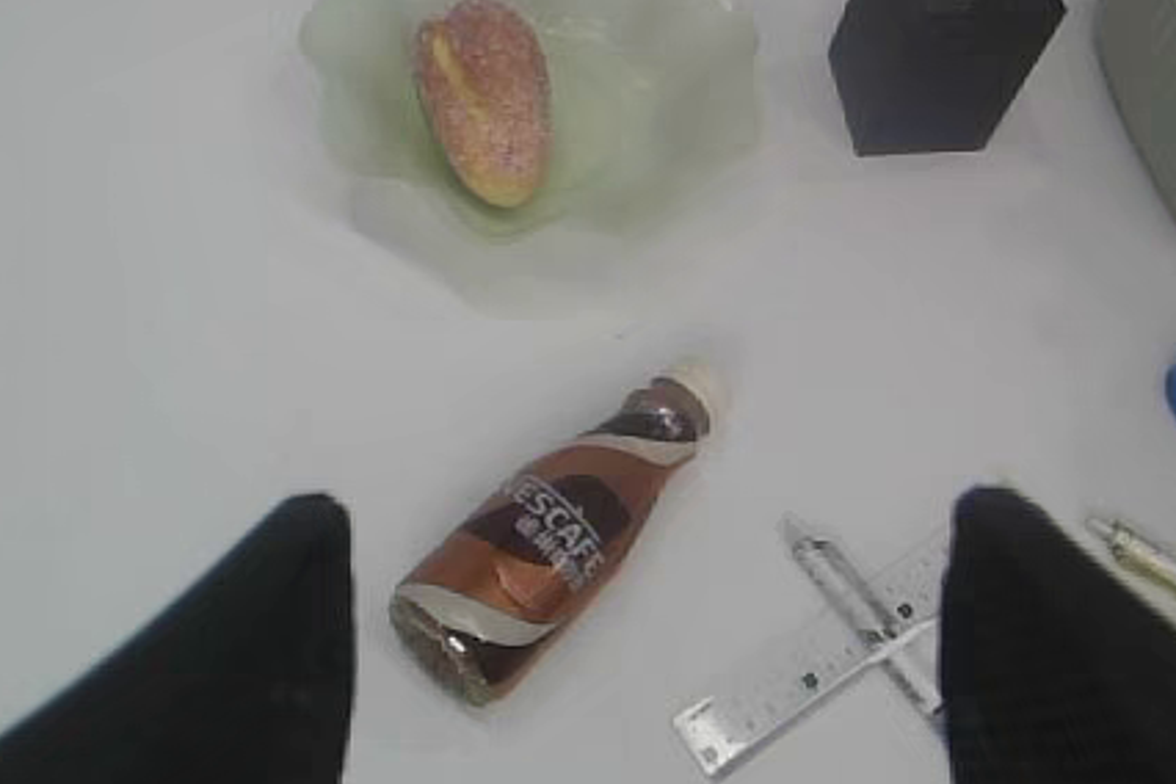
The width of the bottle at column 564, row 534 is five centimetres.
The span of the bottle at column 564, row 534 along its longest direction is sixteen centimetres.
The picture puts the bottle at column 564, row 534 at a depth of fifty-one centimetres.
